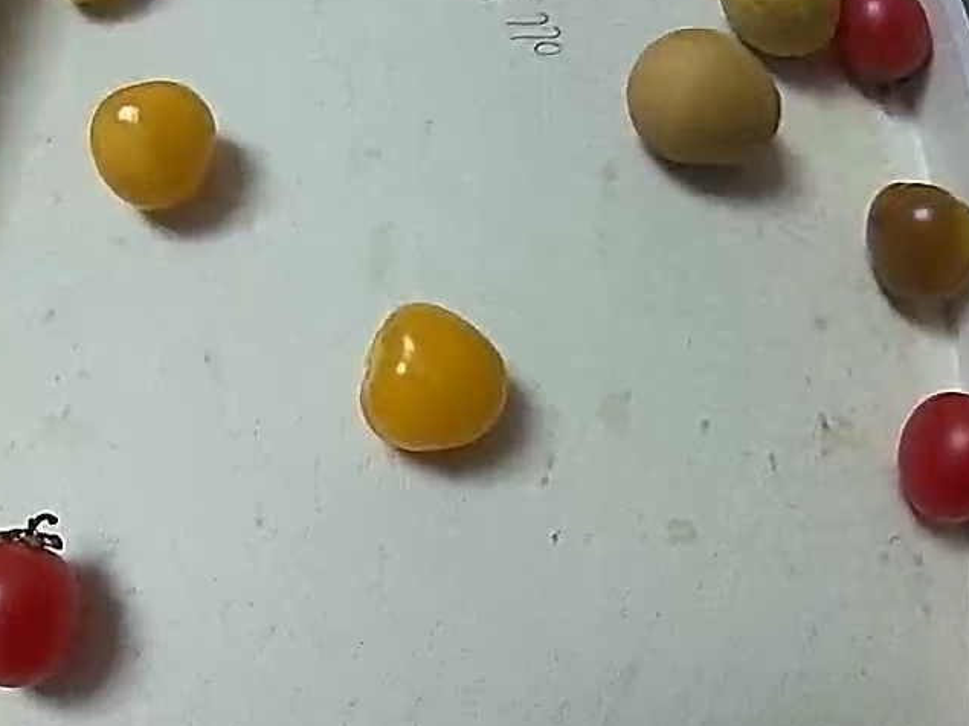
Suppose the wrist-camera picture is spun 180 degrees. Of the yellow tomato located at (431,394) or the red cherry tomato located at (14,594), which ends up closer to the image's top? Format: JSON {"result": "the red cherry tomato"}
If this photo were mirrored by mistake, on which side of the red cherry tomato located at (14,594) would the yellow tomato located at (431,394) appear, right or left? Format: JSON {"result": "left"}
Measuring each object's horizontal distance from the right edge of the image, which is farther, the red cherry tomato located at (14,594) or the yellow tomato located at (431,394)? Format: JSON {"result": "the red cherry tomato"}
Suppose the gripper picks items starting from the bottom of the frame and working up. Which of the red cherry tomato located at (14,594) or the yellow tomato located at (431,394) does it pick first? Format: JSON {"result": "the red cherry tomato"}
